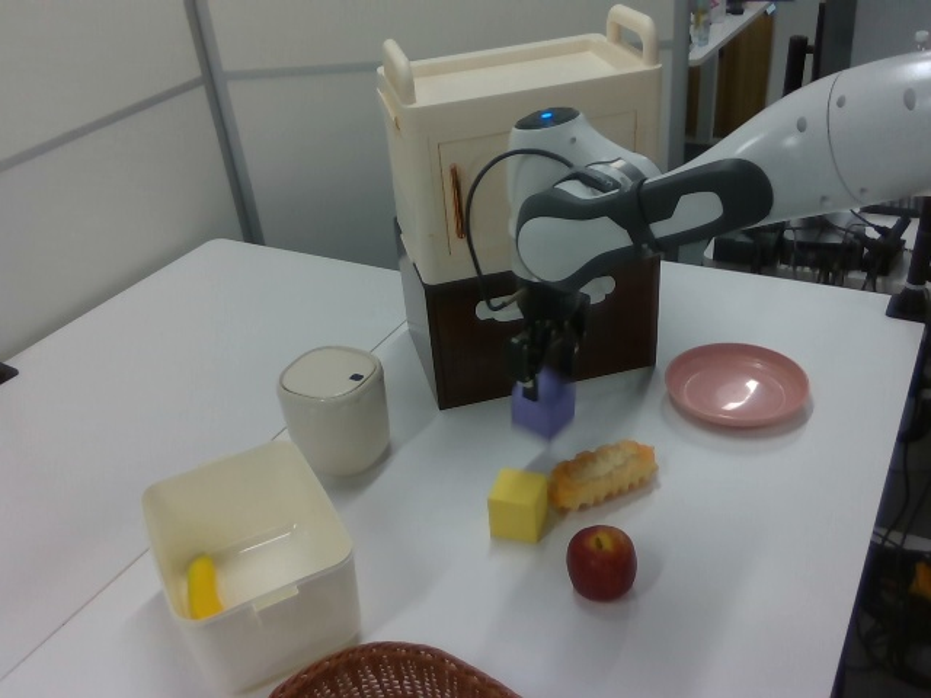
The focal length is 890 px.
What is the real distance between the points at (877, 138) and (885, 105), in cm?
2.4
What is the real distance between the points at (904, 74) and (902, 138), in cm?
4.7
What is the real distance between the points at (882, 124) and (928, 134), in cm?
3.3
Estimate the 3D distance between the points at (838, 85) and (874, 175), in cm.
7.7
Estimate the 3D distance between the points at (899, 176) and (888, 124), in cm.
4.2
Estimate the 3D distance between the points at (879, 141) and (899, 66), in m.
0.058
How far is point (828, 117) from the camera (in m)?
0.681
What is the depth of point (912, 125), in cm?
63.9
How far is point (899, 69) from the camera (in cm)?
65.3
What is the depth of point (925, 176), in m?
0.658
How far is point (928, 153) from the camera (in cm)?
64.2
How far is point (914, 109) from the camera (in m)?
0.636
